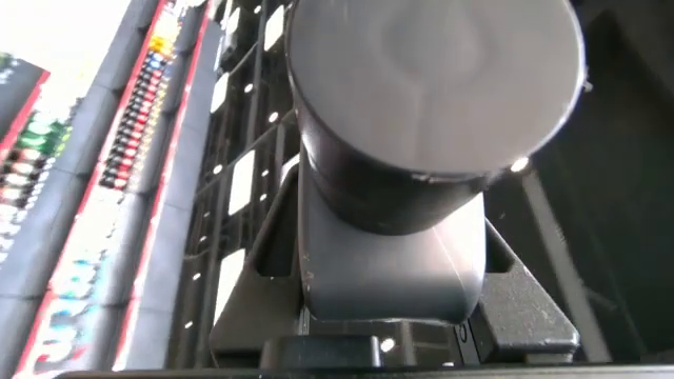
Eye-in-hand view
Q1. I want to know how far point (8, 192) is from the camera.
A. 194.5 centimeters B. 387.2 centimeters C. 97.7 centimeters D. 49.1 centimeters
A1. A. 194.5 centimeters

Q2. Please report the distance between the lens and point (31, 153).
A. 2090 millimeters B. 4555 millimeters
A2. A. 2090 millimeters

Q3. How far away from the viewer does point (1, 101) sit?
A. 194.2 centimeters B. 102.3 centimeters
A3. A. 194.2 centimeters

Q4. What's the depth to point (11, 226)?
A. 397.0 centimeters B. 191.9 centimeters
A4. B. 191.9 centimeters

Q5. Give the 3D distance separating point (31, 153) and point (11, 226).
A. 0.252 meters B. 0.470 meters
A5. B. 0.470 meters

